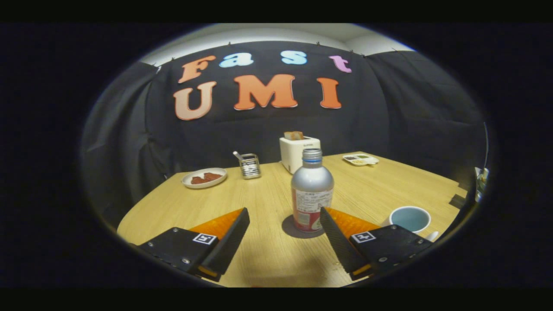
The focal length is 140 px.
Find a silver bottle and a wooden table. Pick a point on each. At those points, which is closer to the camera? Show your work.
Silver bottle: pixel (312, 189), depth ~ 19.2 cm
Wooden table: pixel (259, 198), depth ~ 36.2 cm
Compare the depths: 19.2 < 36.2
Closer to the camera: silver bottle
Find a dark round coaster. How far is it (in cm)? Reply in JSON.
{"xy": [290, 228], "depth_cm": 23.9}
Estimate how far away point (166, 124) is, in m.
0.595
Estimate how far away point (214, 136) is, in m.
0.661
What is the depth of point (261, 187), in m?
0.431
